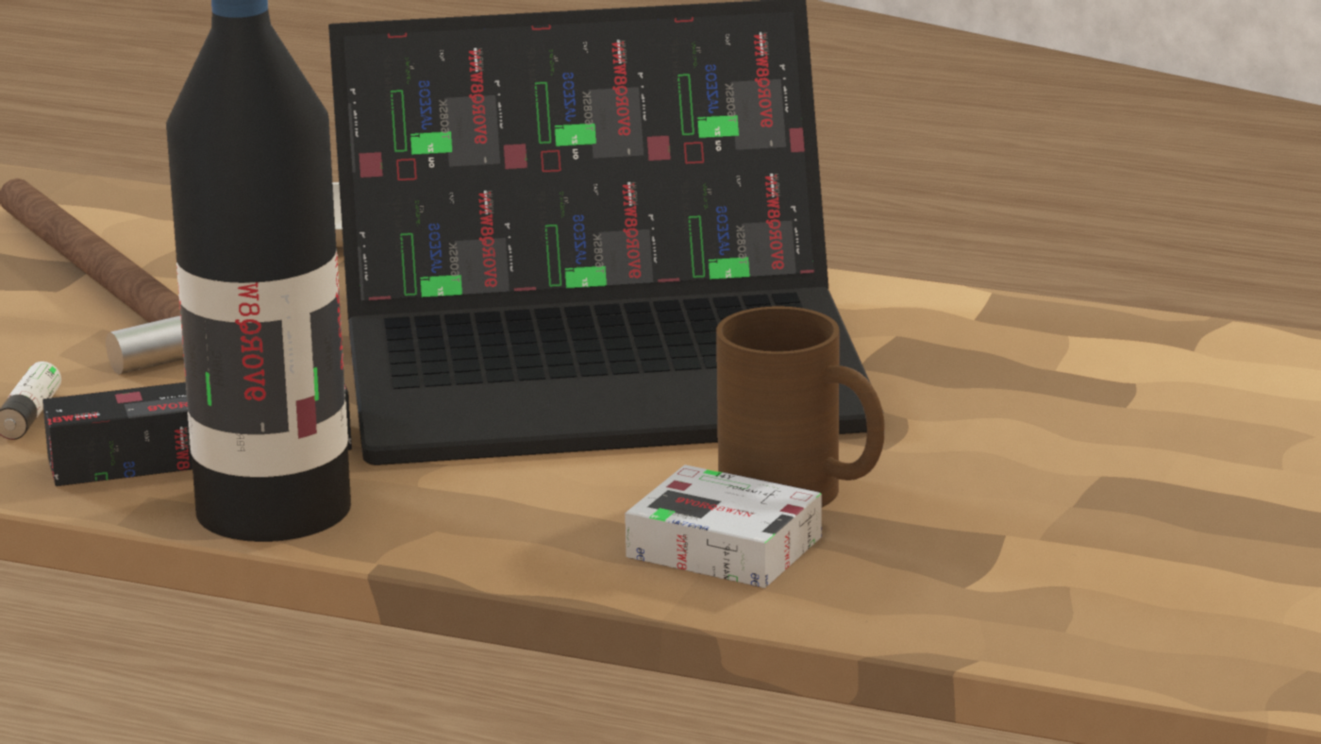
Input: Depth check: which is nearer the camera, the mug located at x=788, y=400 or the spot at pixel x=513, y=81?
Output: The mug located at x=788, y=400
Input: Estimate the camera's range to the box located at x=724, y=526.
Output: ~1.92 meters
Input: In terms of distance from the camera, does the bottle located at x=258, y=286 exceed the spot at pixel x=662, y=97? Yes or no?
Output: No
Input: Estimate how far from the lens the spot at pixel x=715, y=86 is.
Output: ~2.29 meters
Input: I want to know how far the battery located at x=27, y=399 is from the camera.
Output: ~2.12 meters
